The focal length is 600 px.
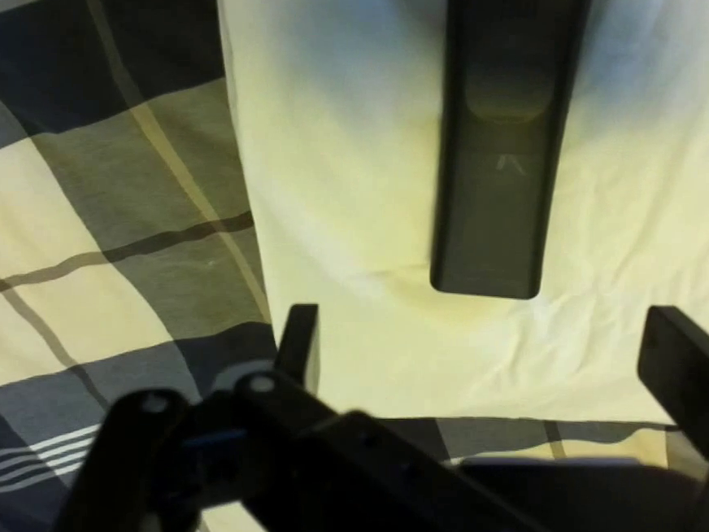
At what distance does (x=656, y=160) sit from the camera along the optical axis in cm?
23.8

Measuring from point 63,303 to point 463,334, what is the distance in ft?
0.854

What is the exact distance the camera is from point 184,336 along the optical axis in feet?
1.333

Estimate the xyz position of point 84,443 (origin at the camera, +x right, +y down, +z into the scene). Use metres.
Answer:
(-0.213, 0.140, 0.474)

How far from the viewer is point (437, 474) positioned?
0.084m

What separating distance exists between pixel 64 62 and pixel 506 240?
236 mm

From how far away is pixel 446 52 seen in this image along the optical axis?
23.1 centimetres

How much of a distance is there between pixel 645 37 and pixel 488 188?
0.079 meters

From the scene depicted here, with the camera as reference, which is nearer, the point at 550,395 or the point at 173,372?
the point at 550,395

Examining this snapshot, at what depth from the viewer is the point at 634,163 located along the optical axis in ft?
0.789

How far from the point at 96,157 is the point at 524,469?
30.5cm

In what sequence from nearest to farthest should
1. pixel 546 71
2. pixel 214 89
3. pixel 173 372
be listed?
pixel 546 71 → pixel 214 89 → pixel 173 372

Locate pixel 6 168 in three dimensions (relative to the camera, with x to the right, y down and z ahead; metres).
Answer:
(-0.195, -0.054, 0.337)

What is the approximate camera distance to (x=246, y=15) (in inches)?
9.49

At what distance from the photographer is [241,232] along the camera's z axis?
353 mm

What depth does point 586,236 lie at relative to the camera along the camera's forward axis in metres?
0.263

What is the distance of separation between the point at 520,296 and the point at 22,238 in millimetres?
293

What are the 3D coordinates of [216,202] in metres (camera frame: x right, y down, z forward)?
(-0.079, -0.036, 0.342)

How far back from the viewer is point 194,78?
0.302 meters

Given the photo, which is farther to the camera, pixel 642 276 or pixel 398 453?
pixel 642 276

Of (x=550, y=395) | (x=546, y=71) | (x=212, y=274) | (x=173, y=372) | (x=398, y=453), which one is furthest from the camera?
(x=173, y=372)

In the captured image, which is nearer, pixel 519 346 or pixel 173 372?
pixel 519 346

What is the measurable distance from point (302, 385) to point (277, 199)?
180 millimetres
